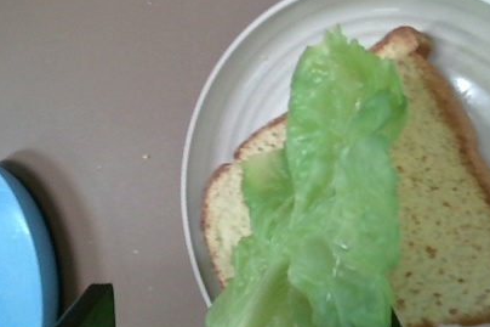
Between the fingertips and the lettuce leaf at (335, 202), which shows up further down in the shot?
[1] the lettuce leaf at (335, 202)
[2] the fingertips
[2] the fingertips
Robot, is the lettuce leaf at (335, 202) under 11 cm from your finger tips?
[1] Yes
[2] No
[1] Yes
